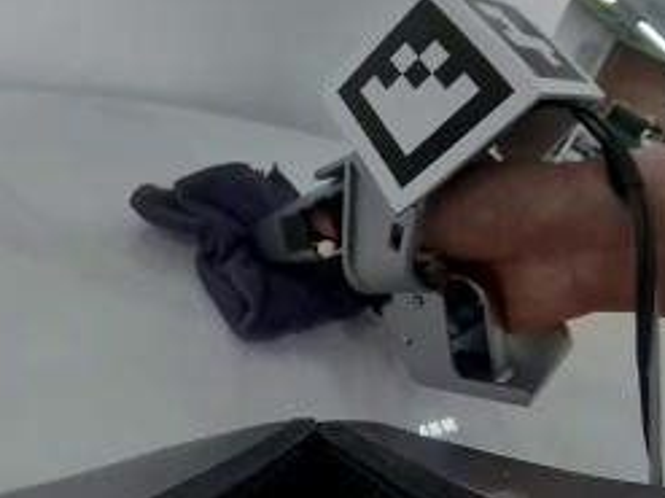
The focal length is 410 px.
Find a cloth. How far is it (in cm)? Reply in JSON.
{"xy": [238, 257], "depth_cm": 24.1}
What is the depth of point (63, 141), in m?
0.320
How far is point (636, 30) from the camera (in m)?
4.098
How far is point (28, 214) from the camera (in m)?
0.239
